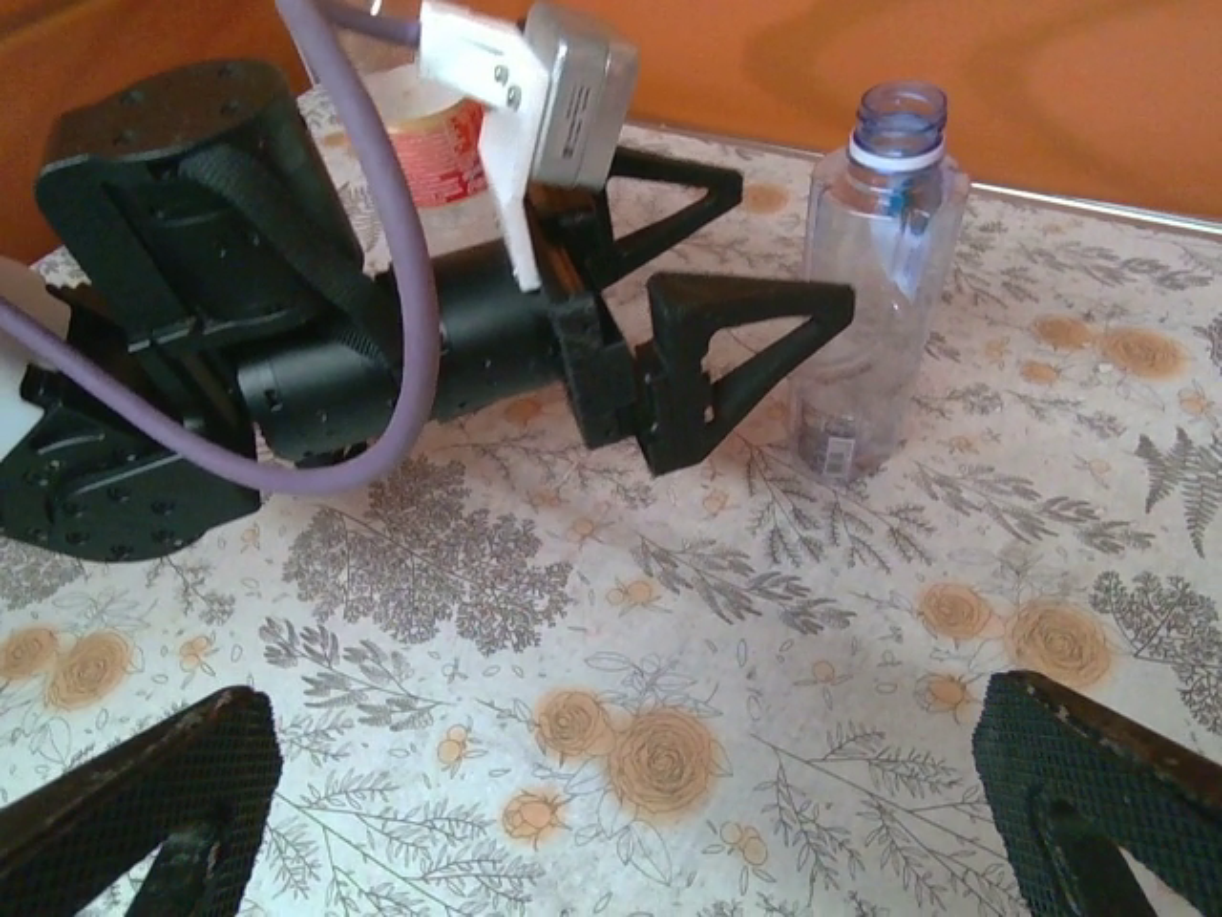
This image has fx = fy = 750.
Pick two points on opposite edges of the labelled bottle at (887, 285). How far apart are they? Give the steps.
Physical size ~ 5.4 cm
Endpoints: (805, 265), (940, 299)
Size in the image = sqrt((940 - 805)**2 + (299 - 265)**2) = 139 px
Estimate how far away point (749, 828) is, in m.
0.279
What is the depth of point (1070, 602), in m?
0.320
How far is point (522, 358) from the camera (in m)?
0.257
